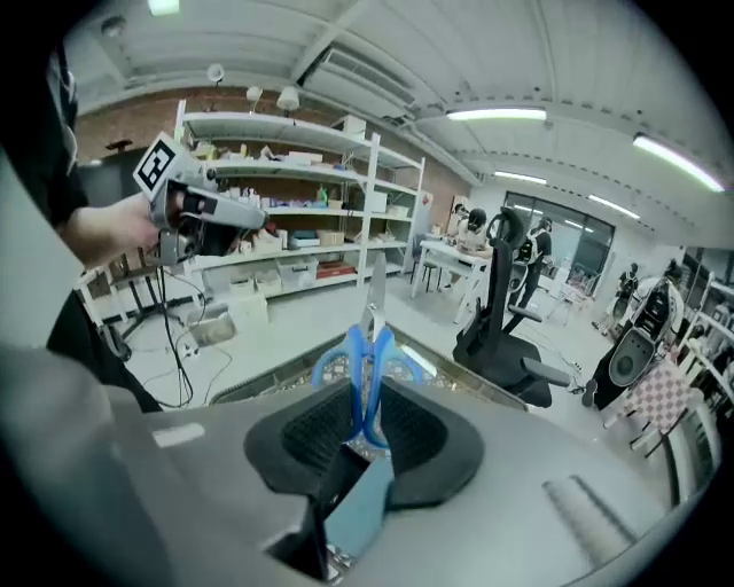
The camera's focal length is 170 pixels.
deeper of the surface at x=426, y=320 and the surface at x=271, y=231	The surface at x=426, y=320
the surface at x=420, y=222 depth (from camera)	284 centimetres
excess range of the surface at x=270, y=190 relative to the surface at x=423, y=360	123 centimetres
foreground pick, the surface at x=449, y=218 vs the surface at x=279, y=344	The surface at x=279, y=344
distance the surface at x=279, y=344 to the surface at x=271, y=231	114 centimetres
